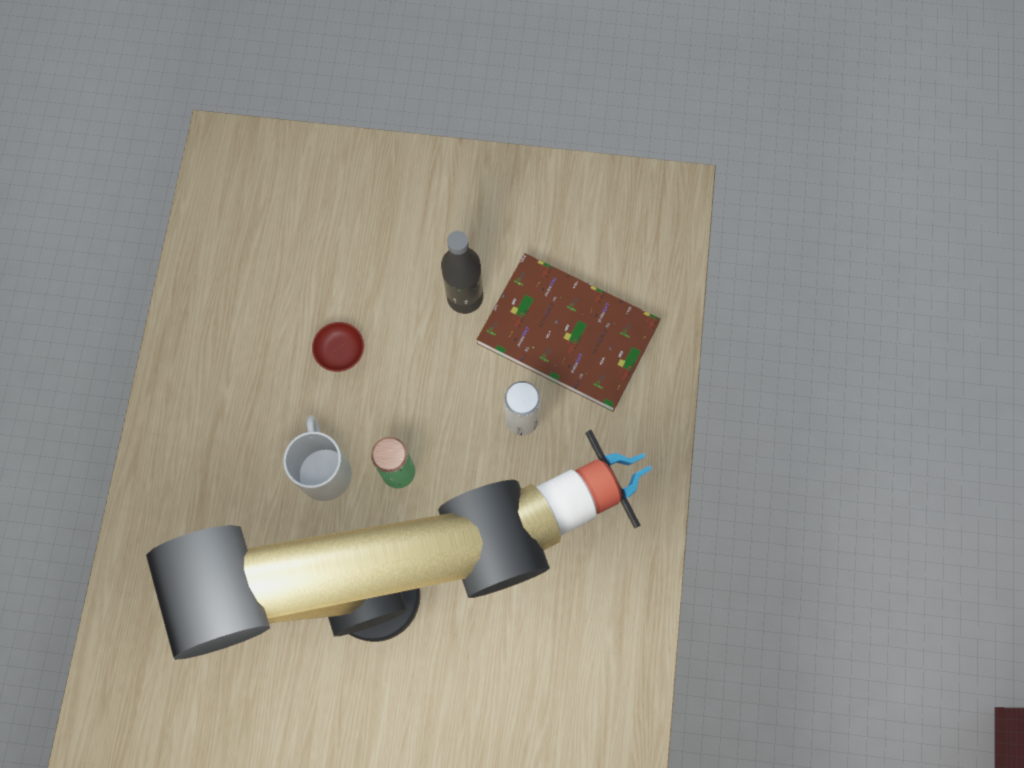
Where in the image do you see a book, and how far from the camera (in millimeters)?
[568,331], 1777 millimeters

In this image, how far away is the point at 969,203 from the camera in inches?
102.95

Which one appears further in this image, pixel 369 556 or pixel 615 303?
pixel 615 303

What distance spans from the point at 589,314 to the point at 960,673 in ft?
3.964

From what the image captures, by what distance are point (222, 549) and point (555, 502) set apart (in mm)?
389

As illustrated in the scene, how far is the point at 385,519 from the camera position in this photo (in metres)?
1.719

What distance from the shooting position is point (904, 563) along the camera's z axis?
2390mm

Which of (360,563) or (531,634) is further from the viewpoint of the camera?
(531,634)

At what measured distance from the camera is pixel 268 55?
2733mm

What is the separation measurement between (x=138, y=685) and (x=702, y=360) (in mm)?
1397

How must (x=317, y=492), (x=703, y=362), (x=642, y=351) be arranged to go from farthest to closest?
(x=703, y=362) → (x=642, y=351) → (x=317, y=492)

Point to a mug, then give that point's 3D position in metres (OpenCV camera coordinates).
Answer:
(317, 464), at (-0.302, 0.125, 1.739)

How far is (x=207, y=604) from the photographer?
112.7 cm

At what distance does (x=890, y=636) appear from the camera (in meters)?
2.349

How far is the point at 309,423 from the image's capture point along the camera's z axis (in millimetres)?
1661

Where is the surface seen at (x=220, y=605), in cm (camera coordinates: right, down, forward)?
(-29.5, 22.4, 113.0)

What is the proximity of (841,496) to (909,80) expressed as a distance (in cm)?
104.5

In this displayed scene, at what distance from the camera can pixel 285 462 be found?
5.345ft

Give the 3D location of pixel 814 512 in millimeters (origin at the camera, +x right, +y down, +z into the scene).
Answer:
(655, 278, 2421)
